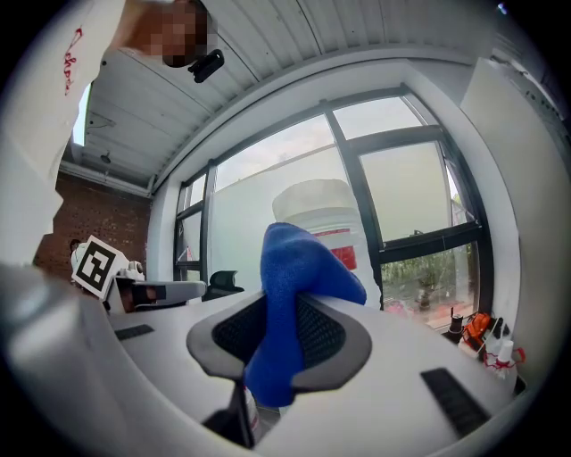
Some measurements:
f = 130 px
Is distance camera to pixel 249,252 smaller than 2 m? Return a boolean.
true
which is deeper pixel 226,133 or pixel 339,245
pixel 226,133
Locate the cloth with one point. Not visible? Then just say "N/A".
293,268
